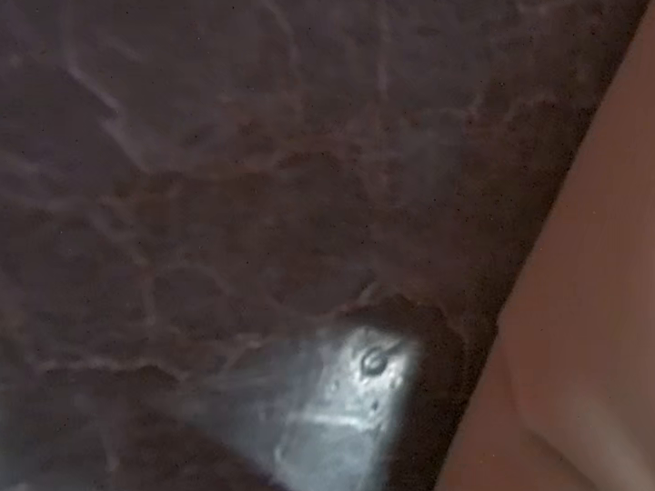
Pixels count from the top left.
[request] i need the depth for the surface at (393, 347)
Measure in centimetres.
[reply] 9.2 centimetres
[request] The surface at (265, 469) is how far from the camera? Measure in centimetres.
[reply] 9.6 centimetres
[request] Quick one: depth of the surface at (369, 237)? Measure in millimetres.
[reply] 84 millimetres
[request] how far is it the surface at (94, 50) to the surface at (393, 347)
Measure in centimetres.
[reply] 5.0 centimetres
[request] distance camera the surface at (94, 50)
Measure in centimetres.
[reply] 7.1 centimetres
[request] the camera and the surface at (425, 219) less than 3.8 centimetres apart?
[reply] no
